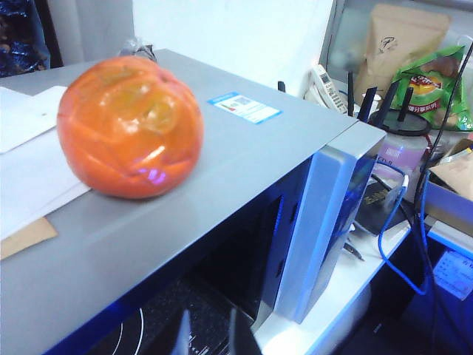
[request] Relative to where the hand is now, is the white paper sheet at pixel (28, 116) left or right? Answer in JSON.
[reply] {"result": "left"}
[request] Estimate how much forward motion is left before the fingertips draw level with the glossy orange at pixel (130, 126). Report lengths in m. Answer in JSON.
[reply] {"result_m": 0.087}
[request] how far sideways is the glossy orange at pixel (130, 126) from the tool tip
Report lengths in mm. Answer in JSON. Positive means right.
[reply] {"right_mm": -45}
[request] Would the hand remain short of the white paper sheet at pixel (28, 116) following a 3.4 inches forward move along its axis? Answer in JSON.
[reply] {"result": true}
